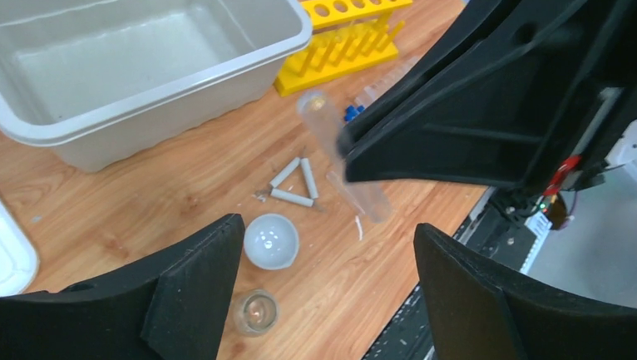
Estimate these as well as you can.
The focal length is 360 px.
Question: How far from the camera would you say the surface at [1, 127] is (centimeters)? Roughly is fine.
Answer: about 26 centimeters

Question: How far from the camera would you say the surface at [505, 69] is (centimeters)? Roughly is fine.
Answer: about 13 centimeters

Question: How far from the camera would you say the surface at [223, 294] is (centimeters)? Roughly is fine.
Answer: about 12 centimeters

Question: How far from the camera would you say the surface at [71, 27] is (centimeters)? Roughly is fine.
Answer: about 42 centimeters

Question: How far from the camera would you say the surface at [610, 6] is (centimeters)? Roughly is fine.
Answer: about 11 centimeters

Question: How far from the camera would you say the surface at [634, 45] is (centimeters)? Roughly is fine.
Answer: about 12 centimeters

